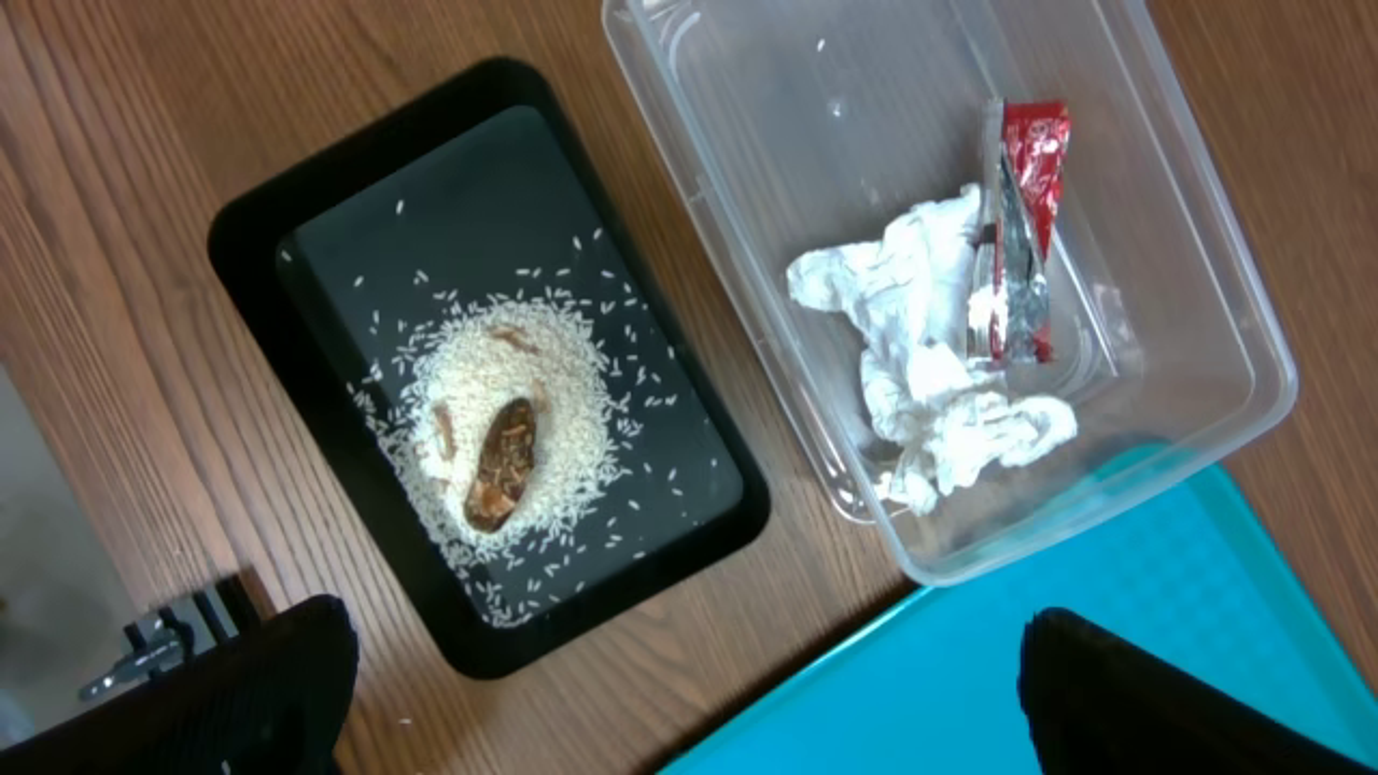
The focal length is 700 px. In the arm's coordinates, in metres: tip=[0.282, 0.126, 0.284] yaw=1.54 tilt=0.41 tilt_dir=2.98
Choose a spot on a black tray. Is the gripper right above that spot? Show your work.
Black tray: pixel (470, 158)
Where the gripper would land: (659, 425)
Error right in the picture ≈ -0.100 m
Error up in the picture ≈ 0.142 m
Picture right, in the arm's axes = (cos(yaw), sin(yaw)) = (cos(1.54), sin(1.54)) = (0.031, 1.000)
Picture up, in the arm's axes = (-sin(yaw), cos(yaw)) = (-1.000, 0.031)
Move = error right × picture right + error up × picture up = -0.100 × (0.031, 1.000) + 0.142 × (-1.000, 0.031) = (-0.145, -0.096) m
New position = tip + move = (0.282, 0.126) + (-0.145, -0.096) = (0.137, 0.030) m
Distance to move = √((-0.145)² + (-0.096)²) = 0.174 m
Lined up (within 0.02 m)? 0.174 ≥ 0.02, so no
